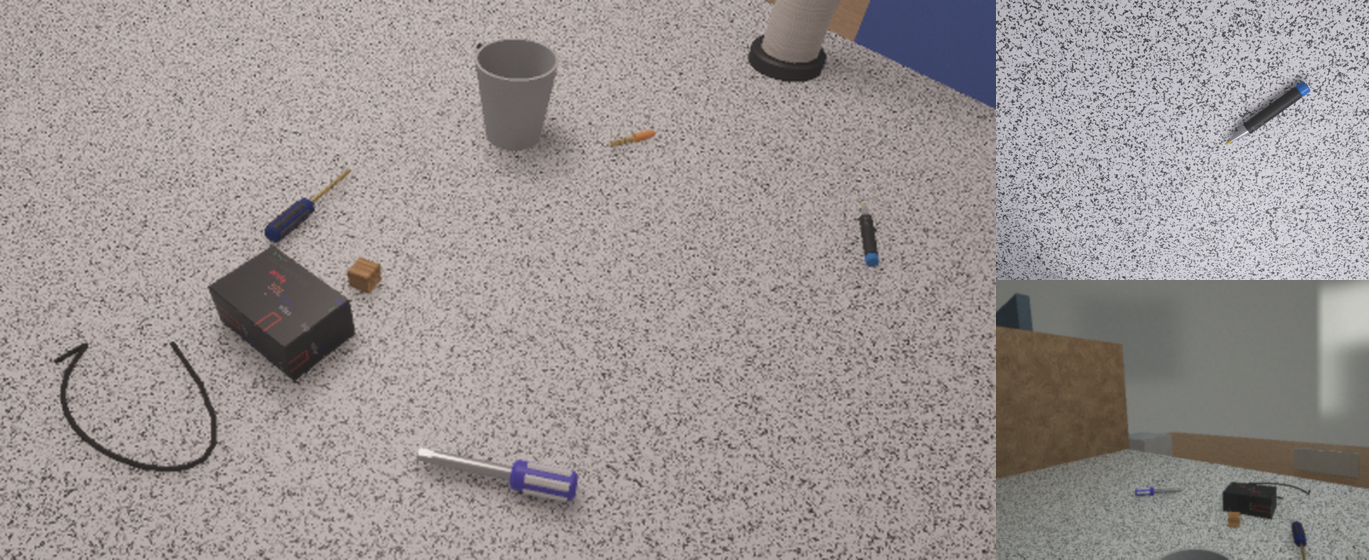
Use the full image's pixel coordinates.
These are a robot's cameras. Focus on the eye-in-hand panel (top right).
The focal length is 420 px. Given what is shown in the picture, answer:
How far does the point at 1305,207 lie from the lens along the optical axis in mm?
425

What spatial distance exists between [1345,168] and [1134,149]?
0.20 meters

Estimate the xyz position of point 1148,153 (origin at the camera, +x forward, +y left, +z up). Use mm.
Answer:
(395, 32, -13)

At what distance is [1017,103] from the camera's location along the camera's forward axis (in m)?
0.37

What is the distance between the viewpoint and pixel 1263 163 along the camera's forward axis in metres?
0.41

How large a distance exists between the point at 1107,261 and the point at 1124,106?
0.576 feet

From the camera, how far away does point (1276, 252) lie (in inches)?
17.53

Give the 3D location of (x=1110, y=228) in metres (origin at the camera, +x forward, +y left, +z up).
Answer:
(0.425, 0.075, -0.091)

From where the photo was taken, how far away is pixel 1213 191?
0.41m

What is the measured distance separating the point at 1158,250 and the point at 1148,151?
0.12 m

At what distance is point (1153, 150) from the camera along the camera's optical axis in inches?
15.52

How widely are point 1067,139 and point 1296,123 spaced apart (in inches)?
8.40

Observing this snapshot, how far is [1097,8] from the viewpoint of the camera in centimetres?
34.3

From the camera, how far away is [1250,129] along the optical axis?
378mm
